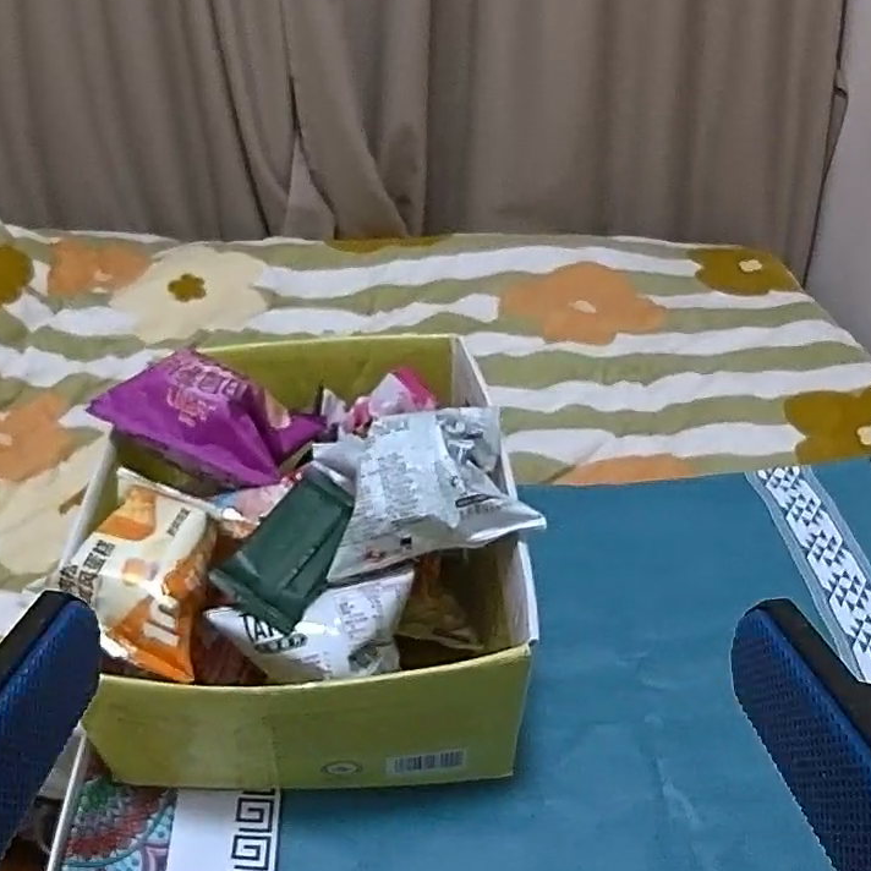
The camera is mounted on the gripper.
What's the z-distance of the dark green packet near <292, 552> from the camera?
Roughly 41.3 centimetres
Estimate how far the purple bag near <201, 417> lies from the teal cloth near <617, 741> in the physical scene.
Roughly 34.4 centimetres
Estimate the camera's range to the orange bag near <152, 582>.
Roughly 36.4 centimetres
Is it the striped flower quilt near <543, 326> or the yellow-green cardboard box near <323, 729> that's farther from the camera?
The striped flower quilt
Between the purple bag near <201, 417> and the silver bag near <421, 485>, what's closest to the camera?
The silver bag
